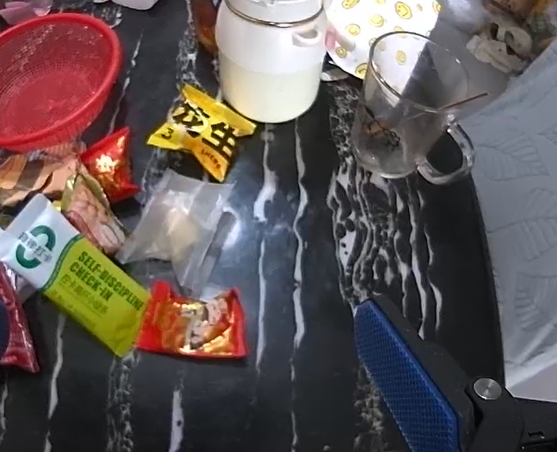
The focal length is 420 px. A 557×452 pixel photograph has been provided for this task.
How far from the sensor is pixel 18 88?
38.7cm

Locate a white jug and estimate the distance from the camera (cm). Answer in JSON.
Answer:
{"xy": [268, 35], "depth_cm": 29.6}

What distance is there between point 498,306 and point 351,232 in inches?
6.23

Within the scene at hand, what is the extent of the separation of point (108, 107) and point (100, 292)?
211 millimetres

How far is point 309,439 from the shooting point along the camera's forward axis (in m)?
0.285

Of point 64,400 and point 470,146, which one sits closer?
point 64,400

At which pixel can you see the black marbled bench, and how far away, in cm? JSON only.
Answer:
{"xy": [258, 426], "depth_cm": 28.5}

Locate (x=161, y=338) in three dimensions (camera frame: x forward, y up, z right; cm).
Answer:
(29.0, -8.3, -8.1)

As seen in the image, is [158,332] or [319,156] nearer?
[158,332]

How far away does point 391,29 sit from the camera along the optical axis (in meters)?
0.412

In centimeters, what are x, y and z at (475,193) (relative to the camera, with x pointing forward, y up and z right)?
(39.5, 2.7, 20.1)

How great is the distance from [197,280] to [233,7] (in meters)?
0.215

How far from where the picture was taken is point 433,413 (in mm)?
79

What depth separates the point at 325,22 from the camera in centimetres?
30.7

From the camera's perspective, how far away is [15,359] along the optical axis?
255mm

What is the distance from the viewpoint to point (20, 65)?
38.5cm

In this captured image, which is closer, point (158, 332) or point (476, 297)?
point (158, 332)

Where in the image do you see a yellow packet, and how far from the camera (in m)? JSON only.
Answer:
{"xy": [201, 133], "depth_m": 0.349}

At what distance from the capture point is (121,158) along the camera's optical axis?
332mm

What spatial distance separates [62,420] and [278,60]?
32.5cm
